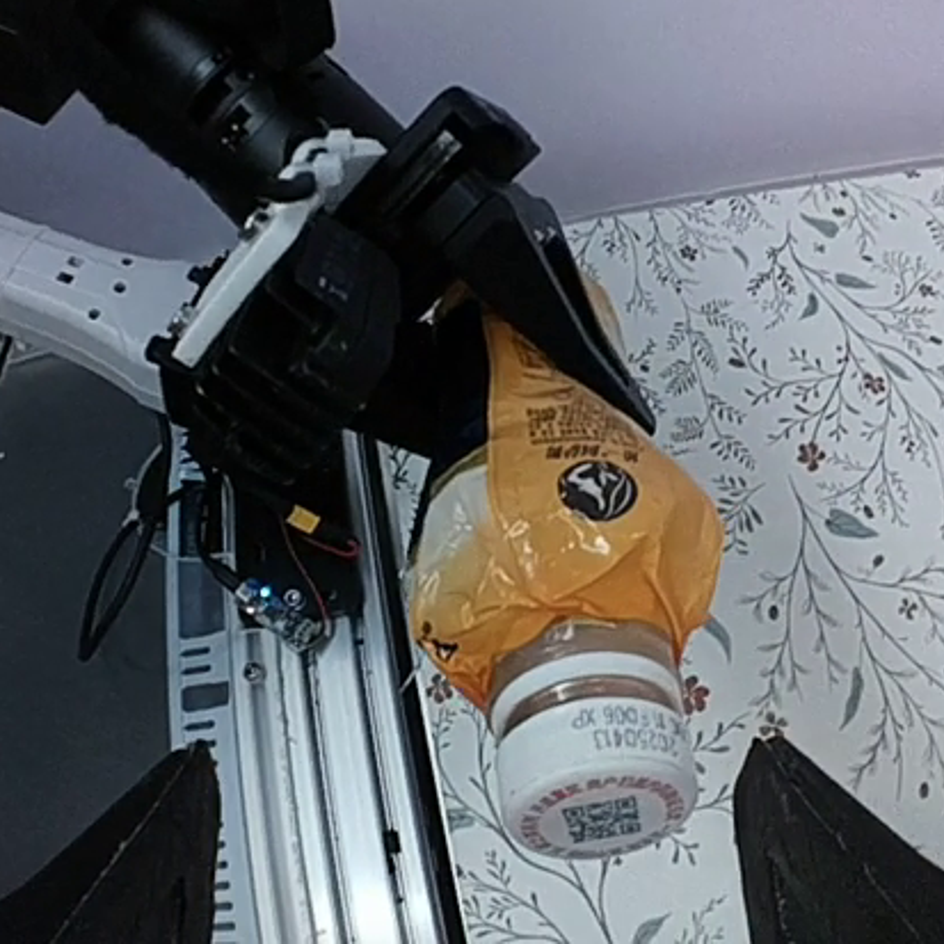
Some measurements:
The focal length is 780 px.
**Question:** Distance of the white cap from the lens? Give it in m. Return JSON.
**Answer:** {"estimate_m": 0.094}

**Question:** Is the white cap to the gripper's left or to its right? Return JSON.
**Answer:** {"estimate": "right"}

**Question:** Find how much the white cap is above or below the end effector axis, per the wrist camera. Give it in m. Return JSON. Use signs: + is down.
**Answer:** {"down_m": -0.001}

